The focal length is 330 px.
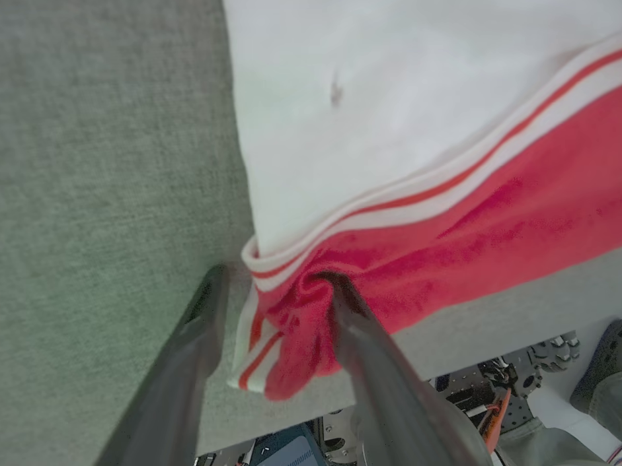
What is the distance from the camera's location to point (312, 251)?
100 millimetres

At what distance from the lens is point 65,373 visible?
99mm

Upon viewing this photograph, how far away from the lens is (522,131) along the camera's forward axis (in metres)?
0.103

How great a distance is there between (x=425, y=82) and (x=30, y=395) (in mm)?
154

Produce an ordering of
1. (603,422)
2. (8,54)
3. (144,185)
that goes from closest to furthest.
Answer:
1. (8,54)
2. (144,185)
3. (603,422)

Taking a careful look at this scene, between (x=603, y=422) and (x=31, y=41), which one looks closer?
(x=31, y=41)

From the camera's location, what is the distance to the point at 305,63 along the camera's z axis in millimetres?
75

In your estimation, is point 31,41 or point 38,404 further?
point 38,404

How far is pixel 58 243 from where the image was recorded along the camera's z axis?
8.0cm

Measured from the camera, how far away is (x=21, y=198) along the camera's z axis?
7.2 centimetres

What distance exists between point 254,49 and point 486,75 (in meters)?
0.064

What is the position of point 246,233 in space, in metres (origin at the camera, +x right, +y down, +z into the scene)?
(-0.019, 0.000, 0.094)

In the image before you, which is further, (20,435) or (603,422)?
(603,422)

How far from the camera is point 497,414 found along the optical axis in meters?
0.503

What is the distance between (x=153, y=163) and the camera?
0.079m

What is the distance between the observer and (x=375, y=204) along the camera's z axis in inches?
4.00

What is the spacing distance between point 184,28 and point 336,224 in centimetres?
6.4

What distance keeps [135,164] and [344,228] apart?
0.203ft

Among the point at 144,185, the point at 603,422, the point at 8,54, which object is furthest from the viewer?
the point at 603,422

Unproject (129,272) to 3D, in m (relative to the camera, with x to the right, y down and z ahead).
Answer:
(-0.053, 0.012, 0.091)

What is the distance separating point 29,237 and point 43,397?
0.201 ft

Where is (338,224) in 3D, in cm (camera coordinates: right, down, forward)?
(0.8, -0.3, 9.9)
